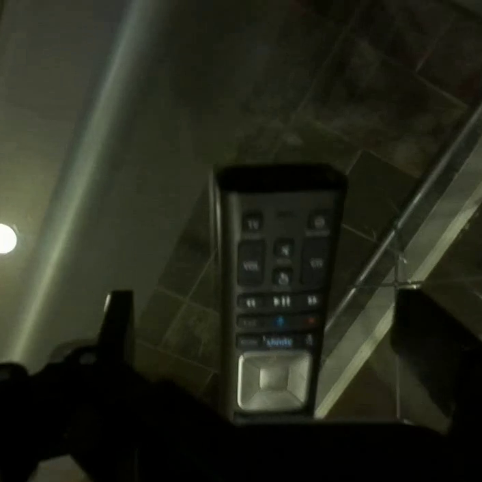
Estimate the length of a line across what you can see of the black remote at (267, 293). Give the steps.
Real size ≈ 4.5 cm
Edge pixels: (219, 294), (327, 292)
Size in the image = √((327 − 219)² + (294 − 292)²) = 108 px
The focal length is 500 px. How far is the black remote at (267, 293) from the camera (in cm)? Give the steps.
Depth = focal length × real size ÷ size in the image = 500 × 4.5 ÷ 108 = 20.8 cm
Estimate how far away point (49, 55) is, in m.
0.199
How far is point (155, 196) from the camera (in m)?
0.226
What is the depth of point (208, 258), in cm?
24.1
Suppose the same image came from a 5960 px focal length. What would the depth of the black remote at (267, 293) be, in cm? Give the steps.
Depth = focal length × real size ÷ size in the image = 5960 × 4.5 ÷ 108 = 248.3 cm
